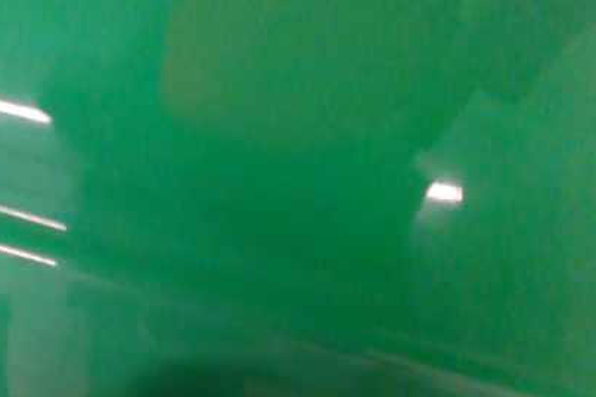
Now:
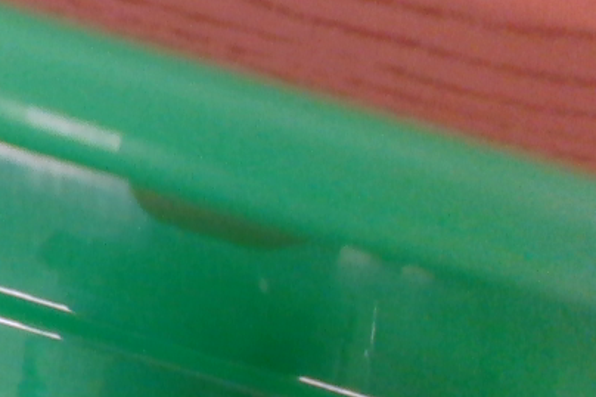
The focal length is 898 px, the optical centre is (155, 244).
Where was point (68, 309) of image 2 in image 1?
[71, 224]
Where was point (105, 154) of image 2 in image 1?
moved
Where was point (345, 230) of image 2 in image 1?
moved
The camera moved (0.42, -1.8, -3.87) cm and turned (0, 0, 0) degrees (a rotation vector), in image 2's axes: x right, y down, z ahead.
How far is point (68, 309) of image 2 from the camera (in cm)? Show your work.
In image 1: (71, 224)
Lens distortion: small
Without the rotation = (71, 224) rotated by (0, 0, 0) degrees = (71, 224)
Shift in y = 224 − 309 = -85 px
Pixels from centre = 224 − 244 = -20 px
Depth = (focal length × move down − pixels from centre × move ahead) / shift = (898 × (-1.8) − (-20) × (-3.87)) / (-85) = (-1616.4 − 77.4) / (-85) = -1693.8 / (-85) = 19.9 cm
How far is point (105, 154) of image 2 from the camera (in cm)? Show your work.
In image 1: it moved, so can't triangulate
Estimated depth ≈ 8.0 cm
